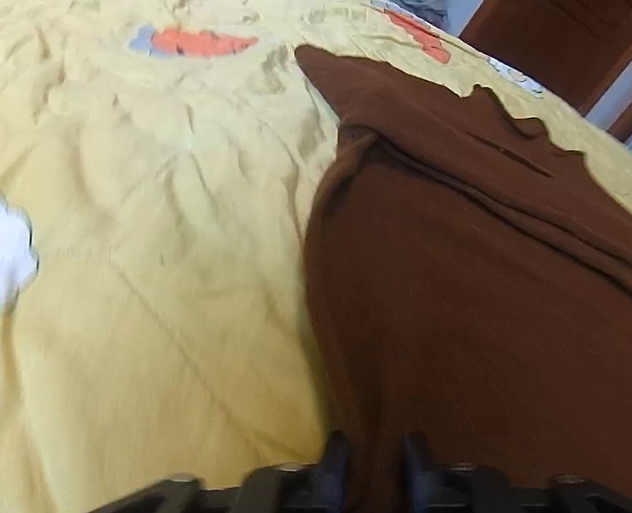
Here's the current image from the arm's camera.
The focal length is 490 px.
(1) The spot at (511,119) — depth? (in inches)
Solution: Roughly 17.6 in.
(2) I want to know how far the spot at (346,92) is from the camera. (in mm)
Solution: Roughly 318 mm.
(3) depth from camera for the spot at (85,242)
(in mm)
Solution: Roughly 167 mm.
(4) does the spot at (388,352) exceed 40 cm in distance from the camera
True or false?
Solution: False.
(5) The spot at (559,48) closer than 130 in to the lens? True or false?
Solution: True.
